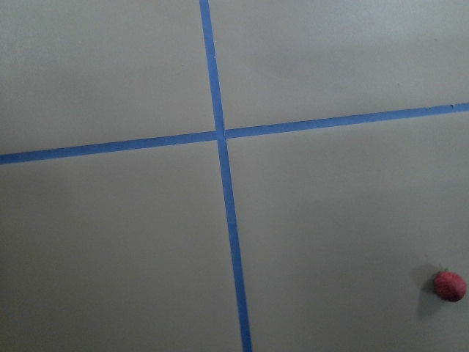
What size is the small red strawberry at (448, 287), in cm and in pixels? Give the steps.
Real span ≈ 2.9 cm
Endpoints: (443, 298), (456, 273)
Span in pixels = √((456 − 443)² + (298 − 273)²) = 28 px
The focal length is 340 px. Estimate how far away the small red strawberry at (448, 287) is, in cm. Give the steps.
Depth = focal length × real span / span in pixels = 340 × 2.9 / 28 = 35.2 cm
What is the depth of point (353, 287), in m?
0.361
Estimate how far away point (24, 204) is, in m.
0.339
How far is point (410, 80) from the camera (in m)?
0.380
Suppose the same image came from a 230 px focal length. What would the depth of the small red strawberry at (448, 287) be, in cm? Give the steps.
Depth = focal length × real span / span in pixels = 230 × 2.9 / 28 = 23.8 cm
